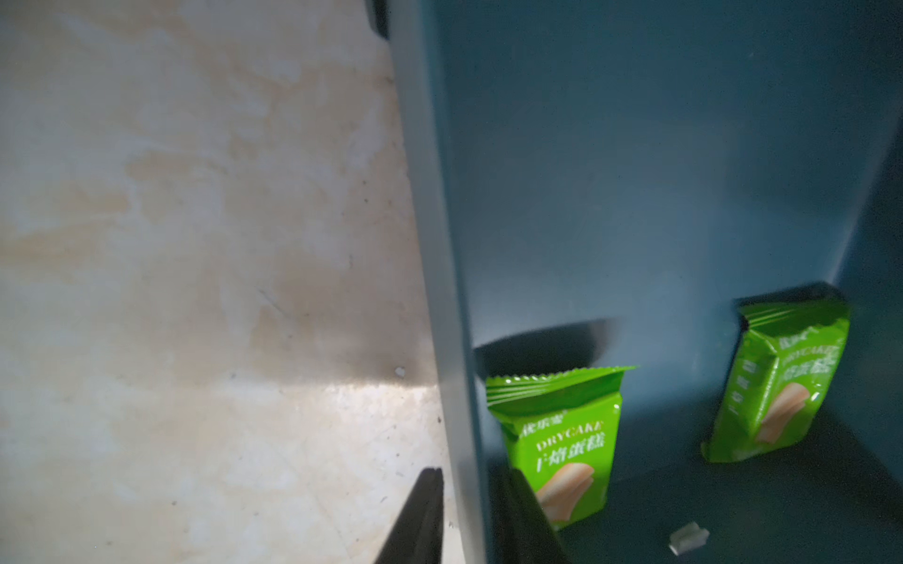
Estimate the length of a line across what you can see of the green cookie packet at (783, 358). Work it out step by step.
Real size: about 6.6 cm
Endpoints: (756, 455), (799, 302)
Size in pixels = sqrt((799 - 756)^2 + (455 - 302)^2) = 159 px
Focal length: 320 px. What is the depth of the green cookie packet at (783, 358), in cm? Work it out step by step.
Depth = focal length * real size / size in pixels = 320 * 6.6 / 159 = 13.3 cm
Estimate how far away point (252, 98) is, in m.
0.078
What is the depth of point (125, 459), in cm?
10.1
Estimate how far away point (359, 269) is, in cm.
9.7
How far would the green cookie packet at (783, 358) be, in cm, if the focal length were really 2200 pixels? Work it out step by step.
Depth = focal length * real size / size in pixels = 2200 * 6.6 / 159 = 91.3 cm
